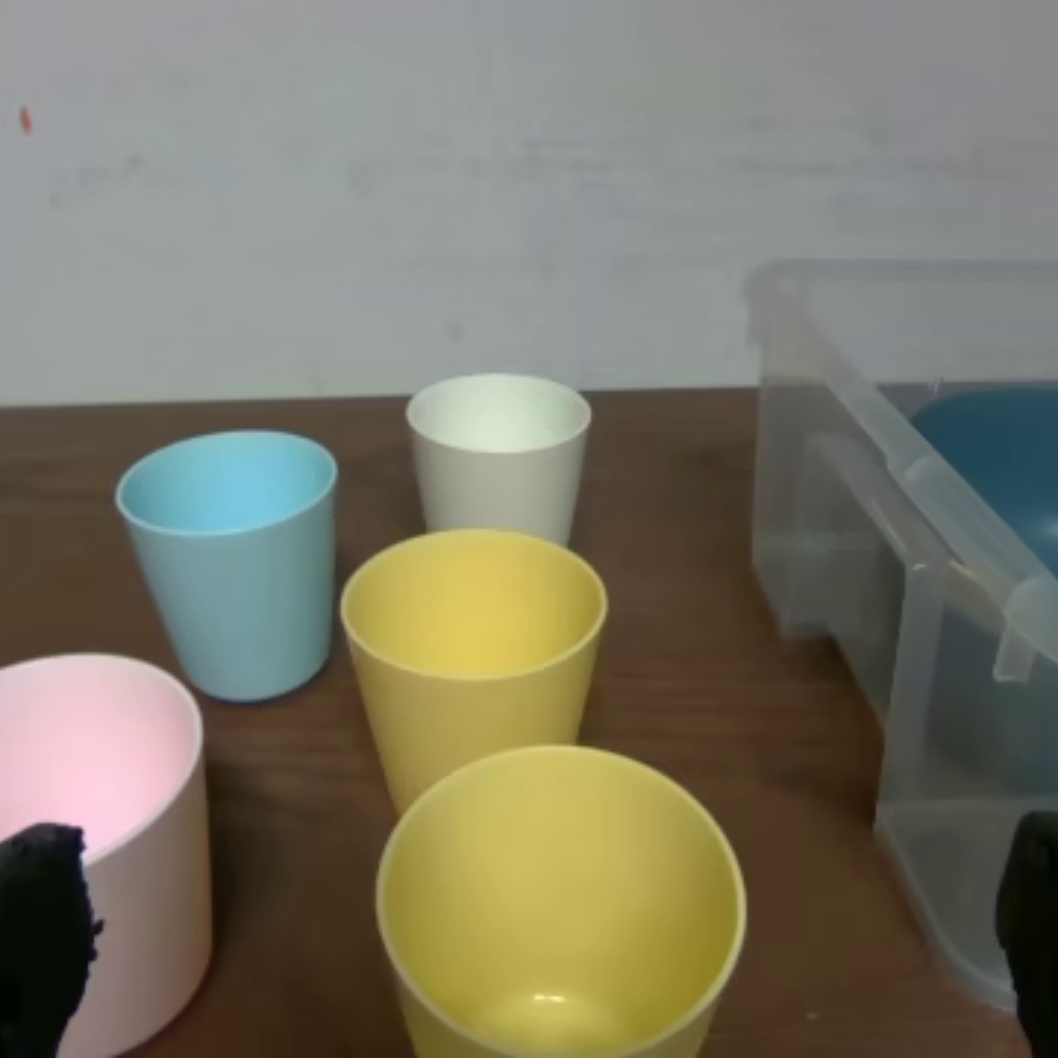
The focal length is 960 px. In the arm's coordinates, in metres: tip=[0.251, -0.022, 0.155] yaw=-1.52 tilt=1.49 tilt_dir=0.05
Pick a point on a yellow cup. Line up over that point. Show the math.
Yellow cup: pixel (471, 606)
Going straight down, the gripper lands: below the picture
Error right in the picture ≈ -0.014 m
Error up in the picture ≈ 0.196 m
Picture right, in the arm's axes = (cos(yaw), sin(yaw)) = (cos(-1.52), sin(-1.52)) = (0.051, -0.999)
Picture up, in the arm's axes = (-sin(yaw), cos(yaw)) = (0.999, 0.051)
Move = error right × picture right + error up × picture up = -0.014 × (0.051, -0.999) + 0.196 × (0.999, 0.051) = (0.195, 0.024) m
New position = tip + move = (0.251, -0.022) + (0.195, 0.024) = (0.446, 0.002) m
Distance to move = √(0.195² + 0.024²) = 0.196 m
Lined up to begin with (within 0.02 m)? 0.196 ≥ 0.02, so no
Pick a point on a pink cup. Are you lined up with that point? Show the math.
Pink cup: pixel (60, 739)
Going straight down, the gripper lands: below the picture
Error right in the picture ≈ -0.123 m
Error up in the picture ≈ 0.128 m
Picture right, in the arm's axes = (cos(yaw), sin(yaw)) = (cos(-1.52), sin(-1.52)) = (0.051, -0.999)
Picture up, in the arm's axes = (-sin(yaw), cos(yaw)) = (0.999, 0.051)
Move = error right × picture right + error up × picture up = -0.123 × (0.051, -0.999) + 0.128 × (0.999, 0.051) = (0.122, 0.129) m
New position = tip + move = (0.251, -0.022) + (0.122, 0.129) = (0.373, 0.107) m
Distance to move = √(0.122² + 0.129²) = 0.178 m
Lined up (within 0.02 m)? 0.178 ≥ 0.02, so no
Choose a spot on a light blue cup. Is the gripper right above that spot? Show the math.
Light blue cup: pixel (221, 498)
Going straight down, the gripper lands: below the picture
Error right in the picture ≈ -0.112 m
Error up in the picture ≈ 0.254 m
Picture right, in the arm's axes = (cos(yaw), sin(yaw)) = (cos(-1.52), sin(-1.52)) = (0.051, -0.999)
Picture up, in the arm's axes = (-sin(yaw), cos(yaw)) = (0.999, 0.051)
Move = error right × picture right + error up × picture up = -0.112 × (0.051, -0.999) + 0.254 × (0.999, 0.051) = (0.248, 0.125) m
New position = tip + move = (0.251, -0.022) + (0.248, 0.125) = (0.499, 0.103) m
Distance to move = √(0.248² + 0.125²) = 0.278 m
Lined up (within 0.02 m)? 0.278 ≥ 0.02, so no
